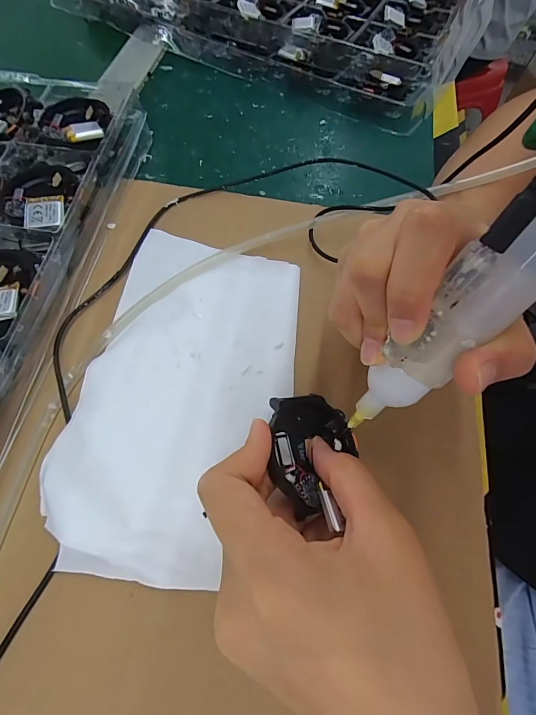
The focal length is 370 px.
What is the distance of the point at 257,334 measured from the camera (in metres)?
0.226

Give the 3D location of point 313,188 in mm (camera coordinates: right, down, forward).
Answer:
(36, -137, 284)

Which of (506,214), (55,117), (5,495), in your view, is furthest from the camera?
(55,117)

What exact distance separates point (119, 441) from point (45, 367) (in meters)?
0.066

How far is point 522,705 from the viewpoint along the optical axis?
0.304m

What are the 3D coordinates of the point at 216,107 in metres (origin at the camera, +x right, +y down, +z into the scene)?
(-0.049, -0.235, 0.322)

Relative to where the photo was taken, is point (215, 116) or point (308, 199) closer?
point (308, 199)

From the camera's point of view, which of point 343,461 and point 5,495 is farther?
point 5,495

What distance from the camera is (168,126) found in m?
0.307

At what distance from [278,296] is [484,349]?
0.428ft

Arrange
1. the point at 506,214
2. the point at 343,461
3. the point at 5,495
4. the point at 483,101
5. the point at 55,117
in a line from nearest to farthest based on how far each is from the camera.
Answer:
the point at 506,214 < the point at 343,461 < the point at 5,495 < the point at 55,117 < the point at 483,101

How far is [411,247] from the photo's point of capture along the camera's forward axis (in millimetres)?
117

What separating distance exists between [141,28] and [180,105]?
13.1 cm

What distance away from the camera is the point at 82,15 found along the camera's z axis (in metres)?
0.371

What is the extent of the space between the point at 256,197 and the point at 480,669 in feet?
0.967

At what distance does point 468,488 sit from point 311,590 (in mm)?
124

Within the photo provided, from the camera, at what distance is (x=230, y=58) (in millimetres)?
336

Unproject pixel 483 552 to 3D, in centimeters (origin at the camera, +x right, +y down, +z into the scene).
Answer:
(10.6, 9.3, 19.4)

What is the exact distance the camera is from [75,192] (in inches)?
9.32

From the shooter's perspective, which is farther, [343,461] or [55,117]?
[55,117]

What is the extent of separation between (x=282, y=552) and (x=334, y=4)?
463mm

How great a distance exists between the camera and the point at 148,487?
0.627 ft

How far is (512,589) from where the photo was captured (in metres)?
0.333
